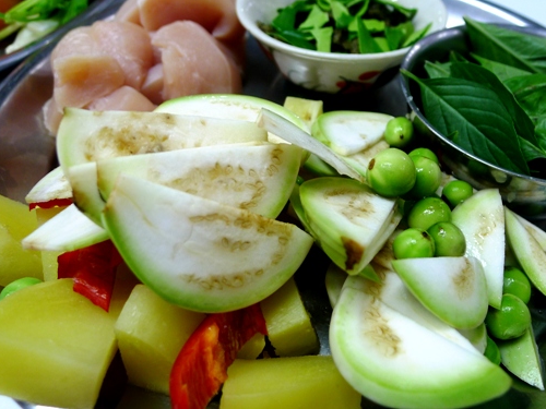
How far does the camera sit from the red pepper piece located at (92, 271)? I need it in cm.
17.6 centimetres
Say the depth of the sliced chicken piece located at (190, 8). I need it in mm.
278 millimetres
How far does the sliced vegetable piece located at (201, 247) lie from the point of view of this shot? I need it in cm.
16.4 centimetres
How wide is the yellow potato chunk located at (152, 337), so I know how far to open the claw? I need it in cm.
2.5 centimetres
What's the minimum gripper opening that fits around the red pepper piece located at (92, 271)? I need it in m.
0.015 metres
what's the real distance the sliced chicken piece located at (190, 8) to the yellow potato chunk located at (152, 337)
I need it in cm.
16.0 centimetres
